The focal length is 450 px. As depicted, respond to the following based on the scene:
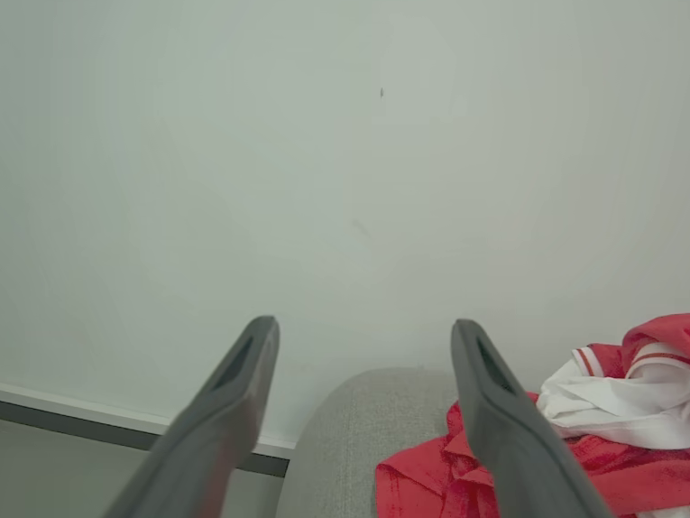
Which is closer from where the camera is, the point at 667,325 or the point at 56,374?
the point at 667,325

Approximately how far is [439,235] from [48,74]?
489mm

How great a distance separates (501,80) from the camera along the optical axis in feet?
1.636

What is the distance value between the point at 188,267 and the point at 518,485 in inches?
22.92

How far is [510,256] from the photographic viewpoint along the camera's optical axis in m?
0.564

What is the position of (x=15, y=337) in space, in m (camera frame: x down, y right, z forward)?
(0.114, -0.481, 0.652)

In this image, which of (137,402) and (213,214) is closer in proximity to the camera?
(213,214)

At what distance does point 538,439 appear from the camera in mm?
70

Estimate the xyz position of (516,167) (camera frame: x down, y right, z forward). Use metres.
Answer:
(-0.109, 0.202, 0.527)

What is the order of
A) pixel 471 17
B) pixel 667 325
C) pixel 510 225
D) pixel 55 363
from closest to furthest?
pixel 667 325, pixel 471 17, pixel 510 225, pixel 55 363

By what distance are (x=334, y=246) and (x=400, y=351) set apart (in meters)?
0.179

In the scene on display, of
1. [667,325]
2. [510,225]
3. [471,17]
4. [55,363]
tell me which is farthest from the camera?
[55,363]

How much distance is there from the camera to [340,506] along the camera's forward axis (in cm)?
31.0

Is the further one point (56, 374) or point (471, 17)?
point (56, 374)

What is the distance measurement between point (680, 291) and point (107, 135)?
0.751 metres

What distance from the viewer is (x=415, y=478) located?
12.23 inches

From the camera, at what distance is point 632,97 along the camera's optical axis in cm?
49.3

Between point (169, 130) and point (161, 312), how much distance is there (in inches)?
9.61

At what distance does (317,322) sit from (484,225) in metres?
0.258

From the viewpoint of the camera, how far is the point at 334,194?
553 millimetres

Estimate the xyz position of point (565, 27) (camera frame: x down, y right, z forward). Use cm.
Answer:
(-24.6, 23.3, 47.7)

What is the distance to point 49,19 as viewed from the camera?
510 millimetres

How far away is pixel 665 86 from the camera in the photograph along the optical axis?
0.486 m
